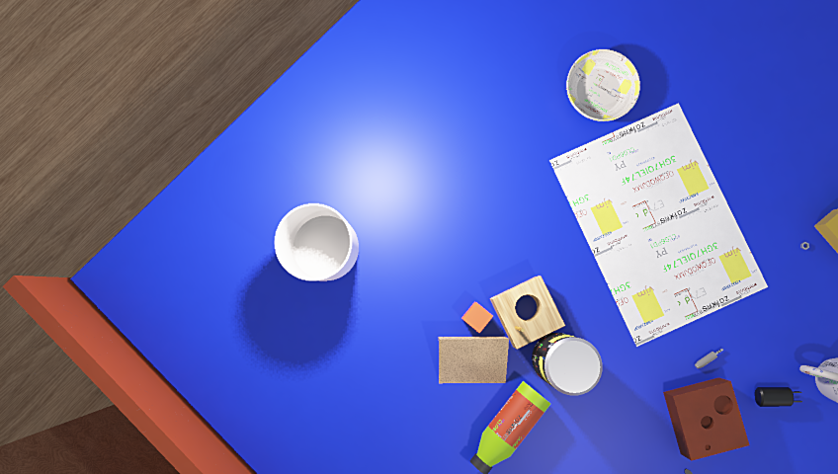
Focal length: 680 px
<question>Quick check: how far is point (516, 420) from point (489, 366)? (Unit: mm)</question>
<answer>82</answer>
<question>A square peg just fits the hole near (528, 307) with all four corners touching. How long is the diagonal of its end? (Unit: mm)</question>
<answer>37</answer>
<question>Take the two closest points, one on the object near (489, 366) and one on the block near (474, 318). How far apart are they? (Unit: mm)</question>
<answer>7</answer>
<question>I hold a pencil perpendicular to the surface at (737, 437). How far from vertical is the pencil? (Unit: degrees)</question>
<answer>0</answer>
